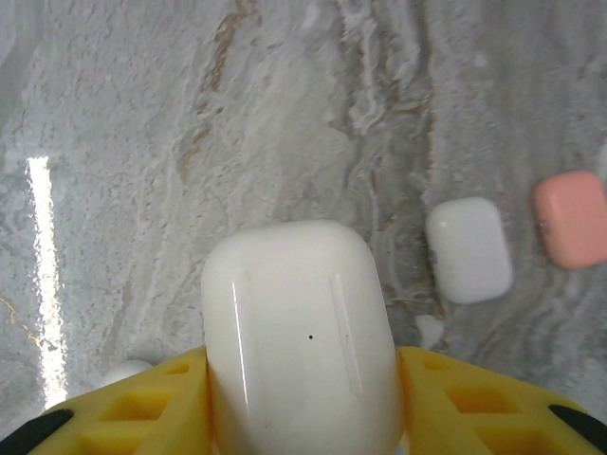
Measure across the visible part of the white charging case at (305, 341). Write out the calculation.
Actual size ≈ 4.3 cm
Endpoints: (207, 351), (390, 333)
Size in the image = √((390 - 207)² + (351 - 333)²) = 184 px
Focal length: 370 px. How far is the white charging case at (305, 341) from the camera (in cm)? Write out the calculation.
Distance = focal length × actual size / size in the image = 370 × 4.3 / 184 = 8.6 cm
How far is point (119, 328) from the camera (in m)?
0.183
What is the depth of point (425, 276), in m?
0.219
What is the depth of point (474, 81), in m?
0.241
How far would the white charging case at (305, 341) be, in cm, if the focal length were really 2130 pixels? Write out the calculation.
Distance = focal length × actual size / size in the image = 2130 × 4.3 / 184 = 49.8 cm
